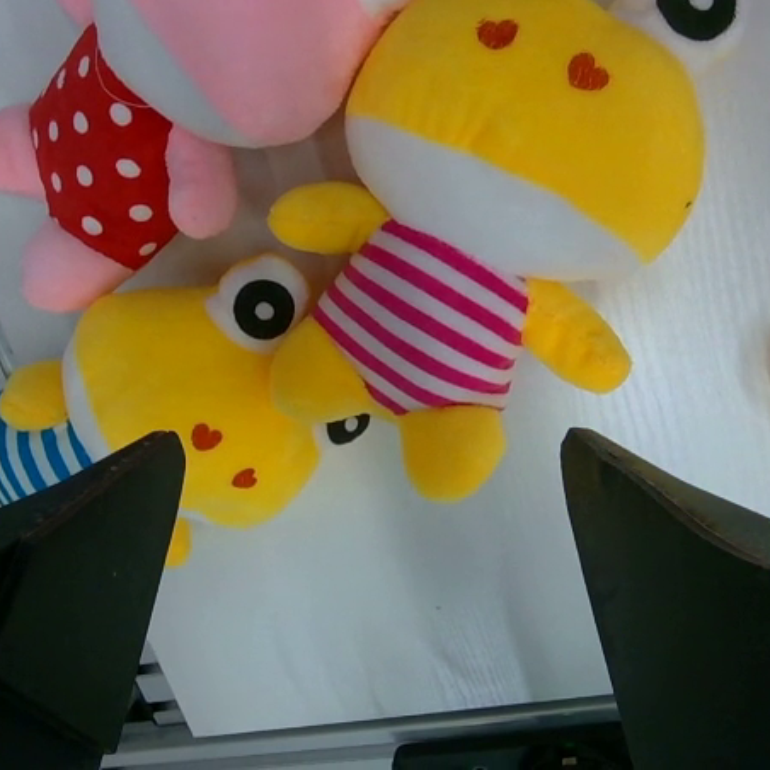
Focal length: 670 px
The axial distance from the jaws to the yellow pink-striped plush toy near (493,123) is 10 cm.
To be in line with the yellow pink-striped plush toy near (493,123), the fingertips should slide 4 cm to the right.
